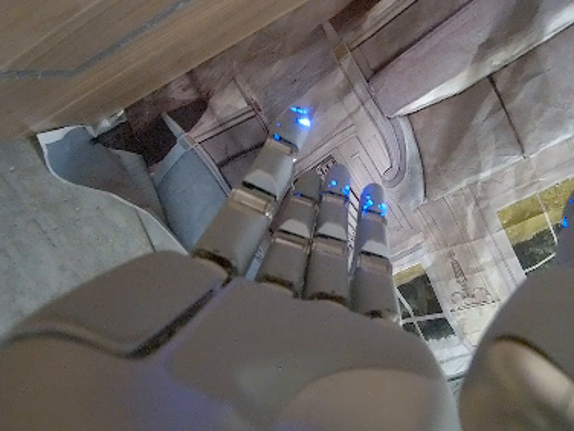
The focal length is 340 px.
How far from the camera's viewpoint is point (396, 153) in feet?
2.01

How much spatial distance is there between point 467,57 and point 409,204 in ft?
0.87

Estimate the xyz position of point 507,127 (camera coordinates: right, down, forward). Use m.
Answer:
(0.378, -0.141, 0.517)

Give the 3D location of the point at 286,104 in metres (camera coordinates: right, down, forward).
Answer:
(0.005, -0.181, 0.617)

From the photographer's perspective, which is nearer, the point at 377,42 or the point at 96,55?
the point at 96,55

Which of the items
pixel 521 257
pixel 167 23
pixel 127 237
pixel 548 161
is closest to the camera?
pixel 167 23

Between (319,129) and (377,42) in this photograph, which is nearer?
(377,42)

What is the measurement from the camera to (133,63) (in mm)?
526

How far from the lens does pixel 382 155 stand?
60.5 centimetres

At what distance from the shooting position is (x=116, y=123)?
0.78m

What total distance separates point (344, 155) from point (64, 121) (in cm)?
46.7

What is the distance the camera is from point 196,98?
28.28 inches

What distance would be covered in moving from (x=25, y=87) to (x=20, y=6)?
0.568ft

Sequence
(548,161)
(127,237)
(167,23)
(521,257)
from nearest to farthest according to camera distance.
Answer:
(167,23) < (548,161) < (521,257) < (127,237)

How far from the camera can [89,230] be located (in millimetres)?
699

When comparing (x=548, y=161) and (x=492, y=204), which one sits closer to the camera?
(x=548, y=161)

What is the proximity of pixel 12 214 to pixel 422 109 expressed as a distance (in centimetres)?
66.4

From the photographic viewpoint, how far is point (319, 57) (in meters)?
0.58

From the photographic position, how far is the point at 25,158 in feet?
2.14

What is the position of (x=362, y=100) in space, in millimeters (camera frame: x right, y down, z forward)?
(130, -180, 560)

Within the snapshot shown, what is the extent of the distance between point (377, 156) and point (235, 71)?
0.29m

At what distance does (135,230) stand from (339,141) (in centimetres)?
45.8

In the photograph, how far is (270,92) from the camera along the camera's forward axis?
62.6 centimetres
